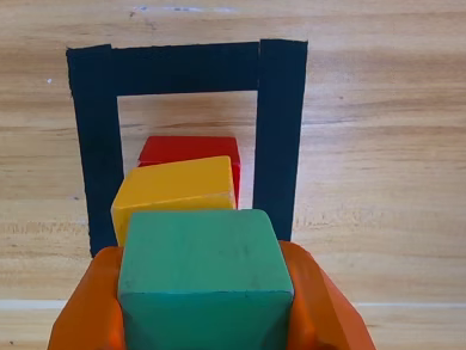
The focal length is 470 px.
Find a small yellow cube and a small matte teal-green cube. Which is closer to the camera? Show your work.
Small yellow cube: pixel (173, 192), depth ≈ 14.8 cm
Small matte teal-green cube: pixel (203, 292), depth ≈ 11.0 cm
Depths: 11.0 < 14.8
Answer: small matte teal-green cube
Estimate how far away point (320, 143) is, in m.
0.213
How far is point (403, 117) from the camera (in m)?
0.205
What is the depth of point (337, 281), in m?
0.244
